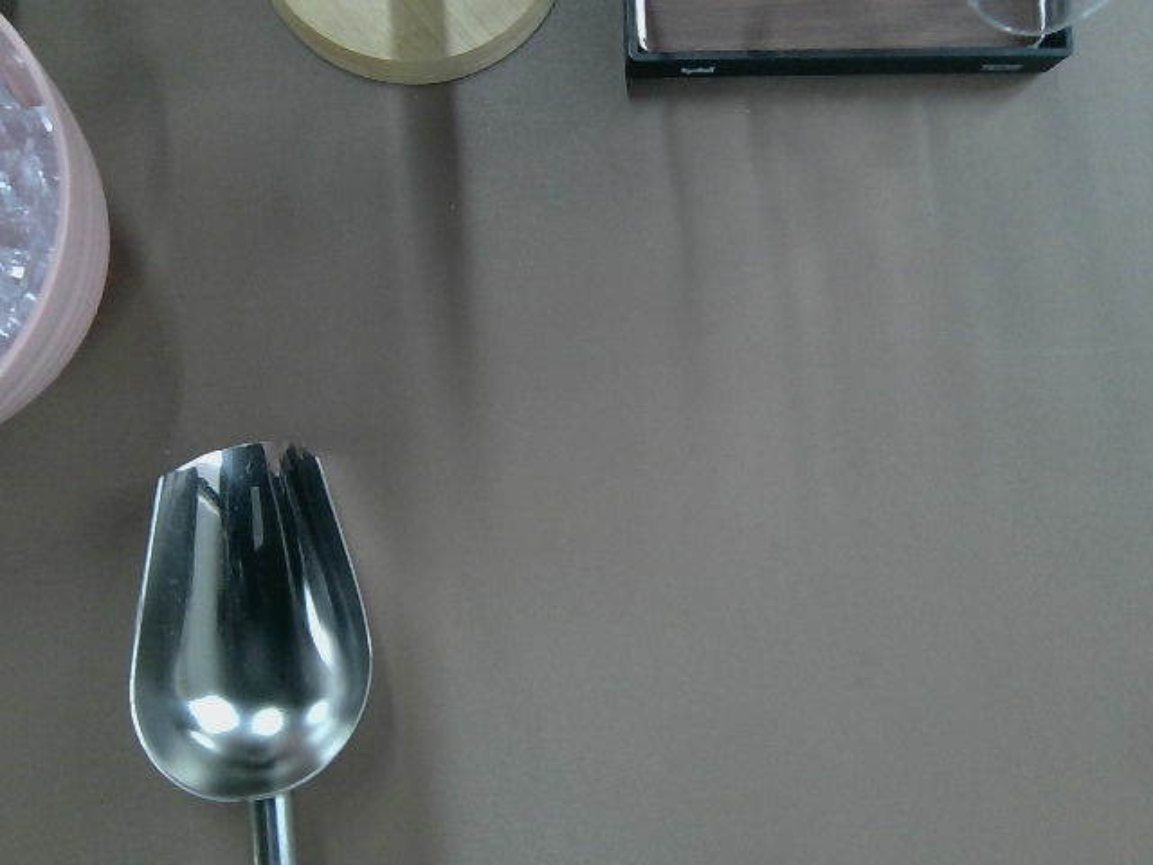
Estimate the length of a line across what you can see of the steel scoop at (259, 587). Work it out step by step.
Real size ≈ 14.5 cm
Endpoints: (237, 798), (275, 445)
Apparent size = √((275 - 237)² + (798 - 445)²) = 355 px
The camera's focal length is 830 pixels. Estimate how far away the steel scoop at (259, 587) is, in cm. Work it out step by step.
Distance = focal length × real size / apparent size = 830 × 14.5 / 355 = 33.9 cm
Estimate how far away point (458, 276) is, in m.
0.39
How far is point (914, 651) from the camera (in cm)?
38.7
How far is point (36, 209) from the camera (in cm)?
33.1
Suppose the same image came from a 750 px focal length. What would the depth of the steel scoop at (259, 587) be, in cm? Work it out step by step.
Distance = focal length × real size / apparent size = 750 × 14.5 / 355 = 30.6 cm
